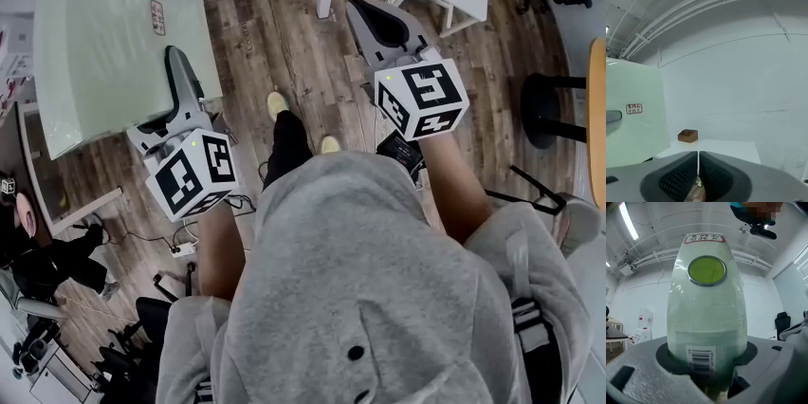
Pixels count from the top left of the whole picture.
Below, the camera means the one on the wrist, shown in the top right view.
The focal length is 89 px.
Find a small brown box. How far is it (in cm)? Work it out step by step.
Location: (687, 136)
Edges: (677, 136), (697, 136)
Apparent size = 697 - 677 = 20 px
Real size ≈ 24.2 cm
Depth = focal length × real size / apparent size = 89 × 24.2 / 20 = 107.7 cm
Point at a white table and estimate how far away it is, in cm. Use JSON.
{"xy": [719, 148], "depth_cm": 80.3}
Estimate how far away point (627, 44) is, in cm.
210.6
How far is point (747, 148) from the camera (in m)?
0.708
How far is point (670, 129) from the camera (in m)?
1.648
